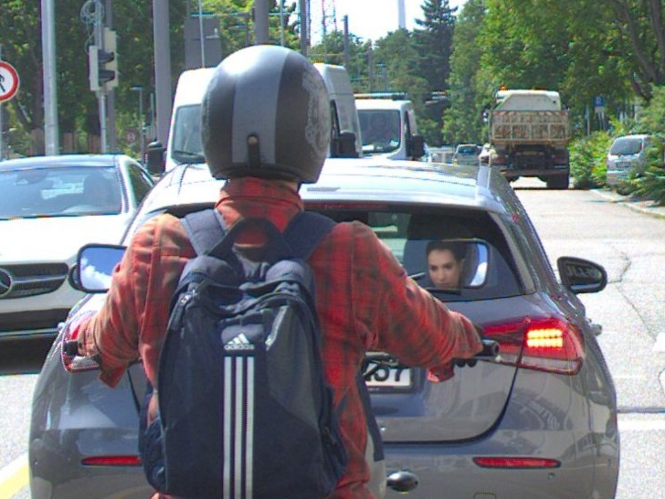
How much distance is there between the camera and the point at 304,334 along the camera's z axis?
535 cm

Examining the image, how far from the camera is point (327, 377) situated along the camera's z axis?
5320mm

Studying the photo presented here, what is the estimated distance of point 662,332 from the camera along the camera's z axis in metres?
23.6

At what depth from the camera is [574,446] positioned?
9107 millimetres

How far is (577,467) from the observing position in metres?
9.09
